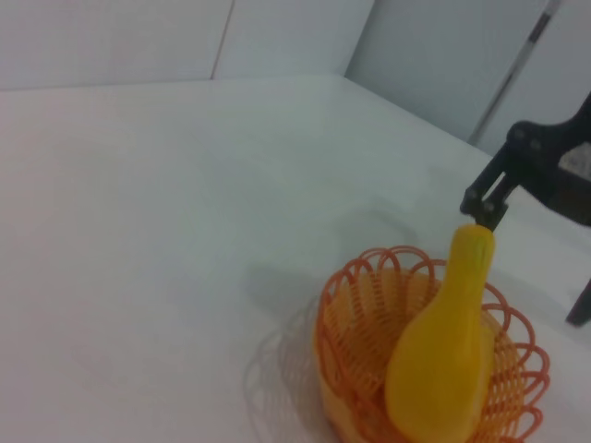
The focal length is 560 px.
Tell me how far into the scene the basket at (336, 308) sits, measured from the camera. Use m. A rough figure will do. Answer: 0.32 metres
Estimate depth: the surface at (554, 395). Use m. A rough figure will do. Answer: 0.39 metres
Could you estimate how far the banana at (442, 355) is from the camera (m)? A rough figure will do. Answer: 0.21 metres
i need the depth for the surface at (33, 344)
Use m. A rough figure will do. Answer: 0.27 metres
